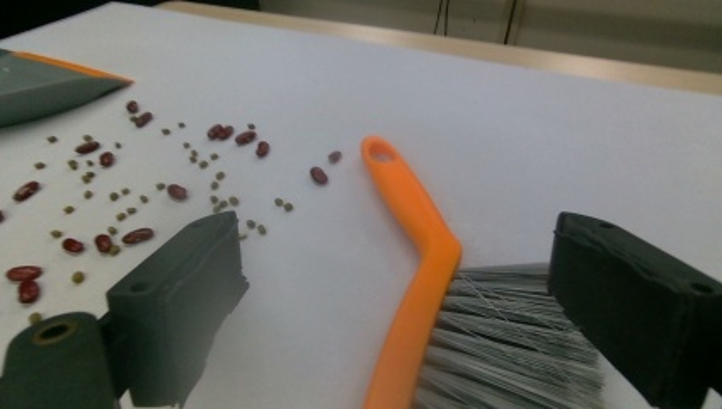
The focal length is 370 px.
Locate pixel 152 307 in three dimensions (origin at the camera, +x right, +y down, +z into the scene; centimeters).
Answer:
(-3.4, 1.7, 5.9)

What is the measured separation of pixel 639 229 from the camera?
19.8 cm

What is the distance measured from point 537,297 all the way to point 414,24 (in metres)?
1.454

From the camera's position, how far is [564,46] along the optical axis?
1.259m

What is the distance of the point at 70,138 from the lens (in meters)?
0.285

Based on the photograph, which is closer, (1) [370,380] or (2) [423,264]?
(1) [370,380]

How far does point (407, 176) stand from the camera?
0.705 ft

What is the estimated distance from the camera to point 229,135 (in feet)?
0.905

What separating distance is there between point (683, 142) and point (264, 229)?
0.928 ft

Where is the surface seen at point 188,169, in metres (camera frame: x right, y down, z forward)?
(-0.117, -0.023, 0.250)

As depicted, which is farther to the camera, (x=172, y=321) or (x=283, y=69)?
(x=283, y=69)

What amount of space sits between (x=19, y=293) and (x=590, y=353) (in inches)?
10.05

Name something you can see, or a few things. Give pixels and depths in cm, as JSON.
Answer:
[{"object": "bristly orange brush", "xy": [426, 282], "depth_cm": 16.2}]

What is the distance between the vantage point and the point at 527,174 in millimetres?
234

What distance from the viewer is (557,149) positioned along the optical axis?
25.2 cm

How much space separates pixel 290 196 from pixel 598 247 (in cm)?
17.7

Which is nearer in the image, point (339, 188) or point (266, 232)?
point (266, 232)

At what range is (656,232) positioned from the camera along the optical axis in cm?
19.6
